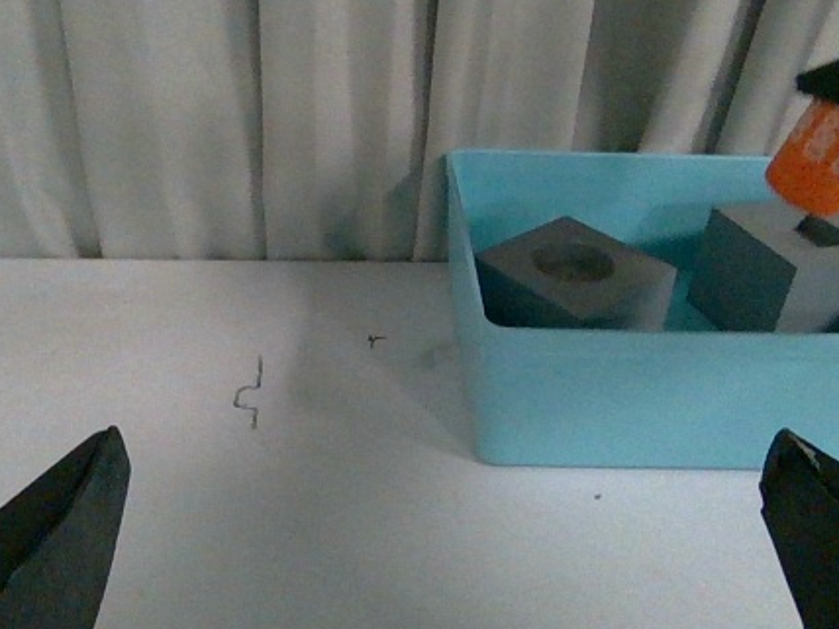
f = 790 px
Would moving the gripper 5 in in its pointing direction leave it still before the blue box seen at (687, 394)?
yes
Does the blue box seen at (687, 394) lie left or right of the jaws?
right
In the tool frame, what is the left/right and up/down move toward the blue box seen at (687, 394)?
6.6 in right; 7.7 in down
